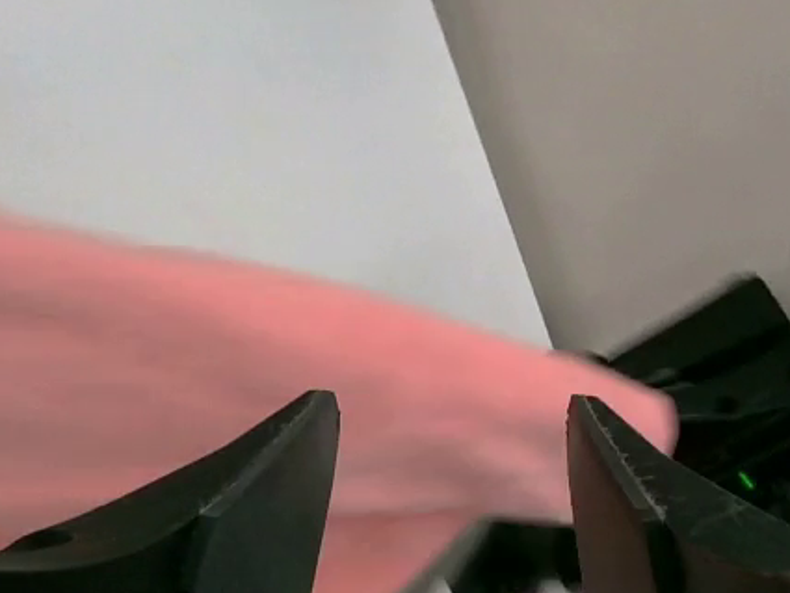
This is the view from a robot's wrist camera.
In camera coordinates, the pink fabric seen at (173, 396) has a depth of 23.1cm.
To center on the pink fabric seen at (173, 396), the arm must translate left.
